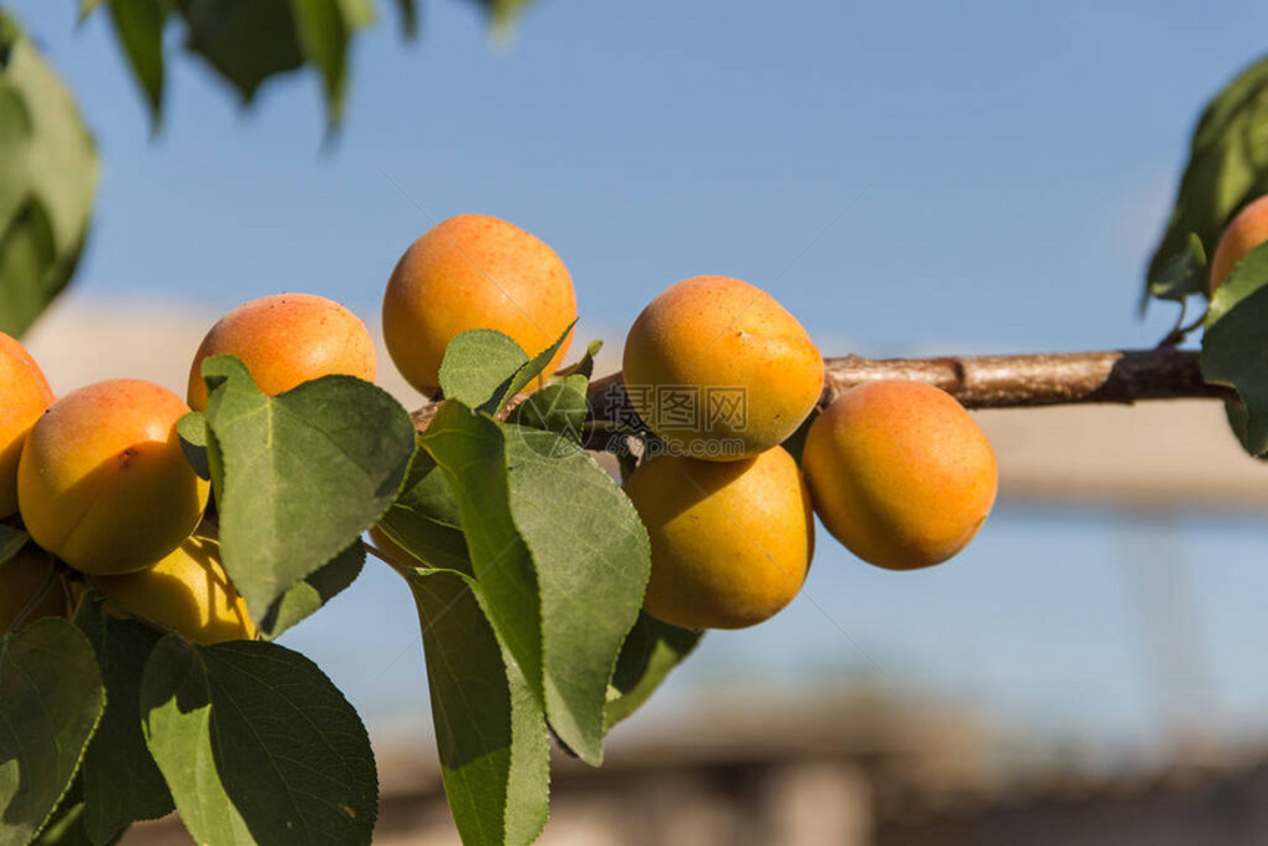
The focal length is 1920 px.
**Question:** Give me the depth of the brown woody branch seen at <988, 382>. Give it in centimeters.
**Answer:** 51.6

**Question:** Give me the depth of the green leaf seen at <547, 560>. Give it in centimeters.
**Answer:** 37.0

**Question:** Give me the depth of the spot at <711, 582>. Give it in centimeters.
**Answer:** 45.6

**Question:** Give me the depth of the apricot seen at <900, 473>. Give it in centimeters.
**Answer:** 45.8

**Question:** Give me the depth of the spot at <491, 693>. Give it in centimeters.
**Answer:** 39.0

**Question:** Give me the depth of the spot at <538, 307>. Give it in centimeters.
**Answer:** 47.4

